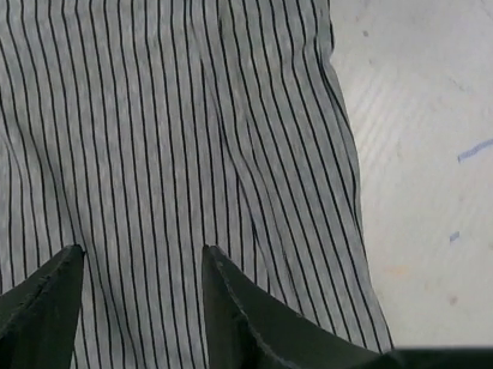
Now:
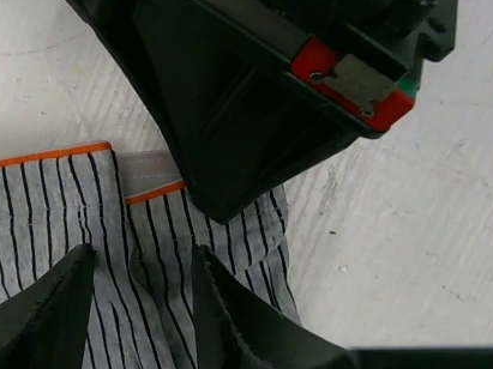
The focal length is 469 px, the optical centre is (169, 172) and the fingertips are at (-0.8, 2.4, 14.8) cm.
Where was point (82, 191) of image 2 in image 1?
out of view
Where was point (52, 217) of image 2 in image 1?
out of view
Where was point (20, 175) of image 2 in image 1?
out of view
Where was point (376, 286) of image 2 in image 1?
[398, 78]
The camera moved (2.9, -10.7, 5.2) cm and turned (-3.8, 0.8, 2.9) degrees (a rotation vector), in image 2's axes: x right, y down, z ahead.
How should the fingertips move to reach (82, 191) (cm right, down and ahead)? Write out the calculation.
In image 1: out of view, so can't triangulate
Estimated depth ≈ 15.6 cm
Right of the camera = (x − centre x) × depth / focal length = (82 − 169) × 15.6 / 469 = -2.9 cm
Down from the camera = (y − centre y) × depth / focal length = (191 − 172) × 15.6 / 469 = 0.6 cm
From the fingertips = (right, down, depth) − fingertips = (-2.9, 0.6, 15.6) − (-0.8, 2.4, 14.8) = (-2.1, -1.8, 0.8) cm
Between the fingers? no
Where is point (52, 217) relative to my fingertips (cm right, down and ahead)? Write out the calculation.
In image 1: out of view, so can't triangulate
Estimated depth ≈ 15.8 cm
Right of the camera = (x − centre x) × depth / focal length = (52 − 169) × 15.8 / 469 = -3.9 cm
Down from the camera = (y − centre y) × depth / focal length = (217 − 172) × 15.8 / 469 = 1.5 cm
From the fingertips = (right, down, depth) − fingertips = (-3.9, 1.5, 15.8) − (-0.8, 2.4, 14.8) = (-3.1, -0.9, 1.0) cm
Between the fingers? maybe
